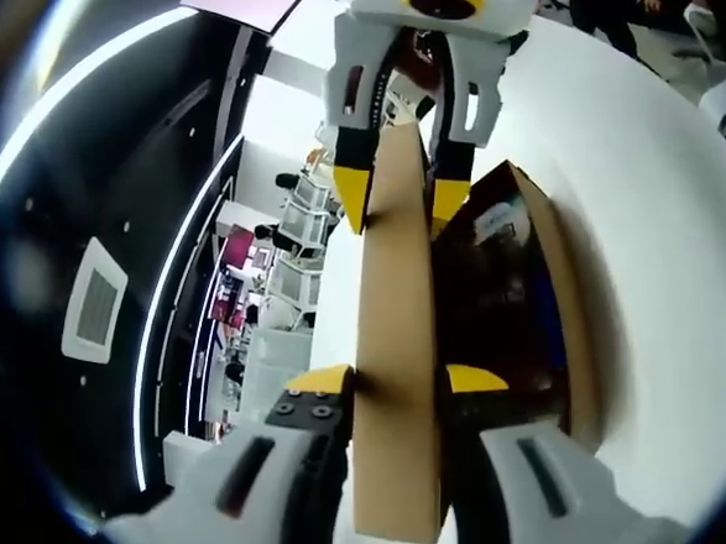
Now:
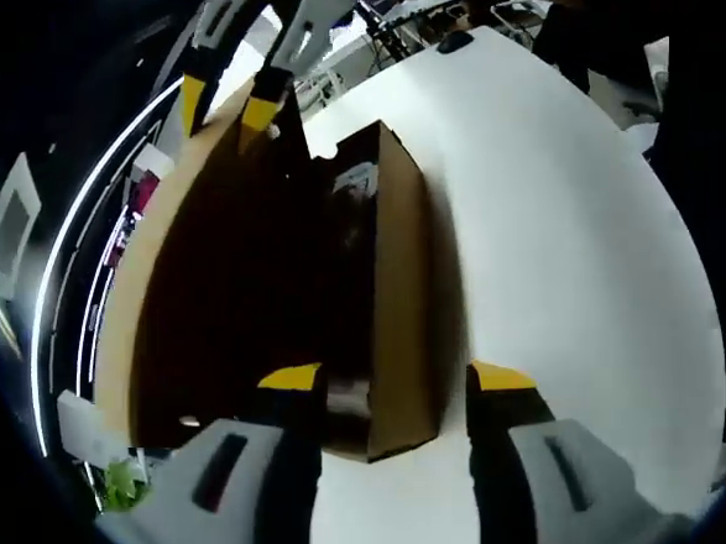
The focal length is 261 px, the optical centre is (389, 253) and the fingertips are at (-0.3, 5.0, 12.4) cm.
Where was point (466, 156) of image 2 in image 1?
[585, 169]
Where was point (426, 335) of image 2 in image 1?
[589, 356]
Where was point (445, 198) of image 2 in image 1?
[578, 218]
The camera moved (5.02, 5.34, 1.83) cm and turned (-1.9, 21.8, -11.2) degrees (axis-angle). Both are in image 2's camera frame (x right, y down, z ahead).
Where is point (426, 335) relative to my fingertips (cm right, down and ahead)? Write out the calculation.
In image 1: (589, 356)
Lens distortion: too large to triangulate
Estimated depth ~ 20.0 cm
Right of the camera ~ 2.9 cm
Down from the camera ~ 6.5 cm
From the fingertips = (right, down, depth) - fingertips = (2.9, 6.5, 20.0) - (-0.3, 5.0, 12.4) = (3.2, 1.5, 7.6) cm
Between the fingers? no
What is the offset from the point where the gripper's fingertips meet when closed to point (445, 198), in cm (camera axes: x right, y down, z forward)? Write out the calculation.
In image 1: (578, 218)
Lens distortion: too large to triangulate
Estimated depth ~ 27.4 cm
Right of the camera ~ 6.1 cm
Down from the camera ~ -6.0 cm
From the fingertips = (right, down, depth) - fingertips = (6.1, -6.0, 27.4) - (-0.3, 5.0, 12.4) = (6.4, -11.0, 15.0) cm
Between the fingers? no
